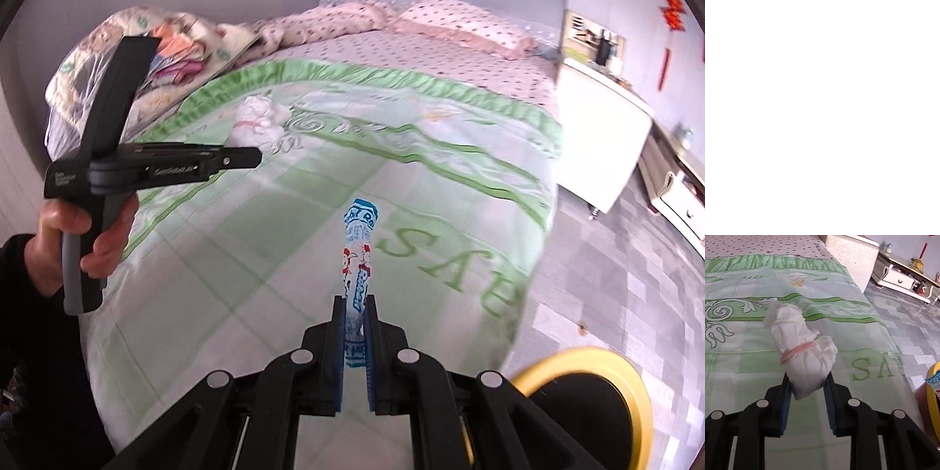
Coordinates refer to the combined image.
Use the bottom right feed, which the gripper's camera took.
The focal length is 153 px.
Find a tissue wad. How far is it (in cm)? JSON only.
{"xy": [804, 349], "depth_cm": 10.4}
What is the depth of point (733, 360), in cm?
24.4
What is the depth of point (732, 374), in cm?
22.5
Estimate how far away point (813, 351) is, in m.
0.106
